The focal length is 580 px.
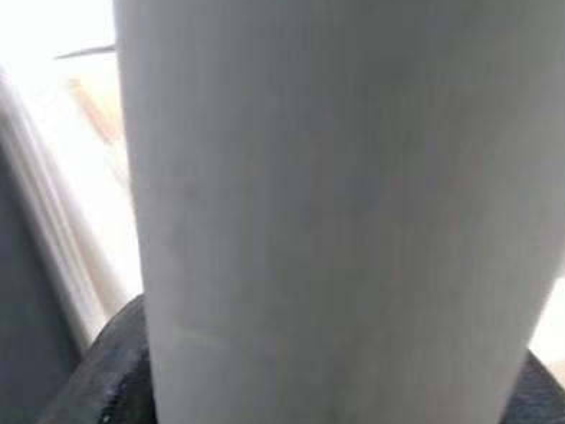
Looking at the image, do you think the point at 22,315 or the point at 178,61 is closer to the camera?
the point at 178,61

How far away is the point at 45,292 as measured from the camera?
0.238m

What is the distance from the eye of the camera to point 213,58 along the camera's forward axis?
1.75 inches

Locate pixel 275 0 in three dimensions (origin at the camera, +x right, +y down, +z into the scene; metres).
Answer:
(-0.001, -0.015, 0.041)

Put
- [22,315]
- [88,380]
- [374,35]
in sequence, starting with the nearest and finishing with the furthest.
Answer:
[374,35] → [88,380] → [22,315]

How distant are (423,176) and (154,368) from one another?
0.032m

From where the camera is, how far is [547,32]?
43mm

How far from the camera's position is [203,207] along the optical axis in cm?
5.0

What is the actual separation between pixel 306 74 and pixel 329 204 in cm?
1.0

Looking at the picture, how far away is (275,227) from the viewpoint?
0.159ft

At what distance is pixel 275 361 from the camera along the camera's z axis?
0.170 feet

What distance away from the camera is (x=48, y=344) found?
0.712 ft

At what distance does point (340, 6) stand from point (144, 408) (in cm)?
4.6

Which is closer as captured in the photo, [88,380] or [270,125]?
[270,125]

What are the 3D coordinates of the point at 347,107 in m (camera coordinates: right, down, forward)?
(0.005, -0.008, 0.043)

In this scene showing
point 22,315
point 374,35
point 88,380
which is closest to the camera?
point 374,35

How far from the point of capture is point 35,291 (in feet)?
0.781

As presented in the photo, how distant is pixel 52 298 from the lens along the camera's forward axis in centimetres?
23.6

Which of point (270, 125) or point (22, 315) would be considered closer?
point (270, 125)

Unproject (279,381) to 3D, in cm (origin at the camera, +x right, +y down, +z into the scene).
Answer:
(0.0, 1.5, 5.2)

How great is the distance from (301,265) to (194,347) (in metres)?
0.013
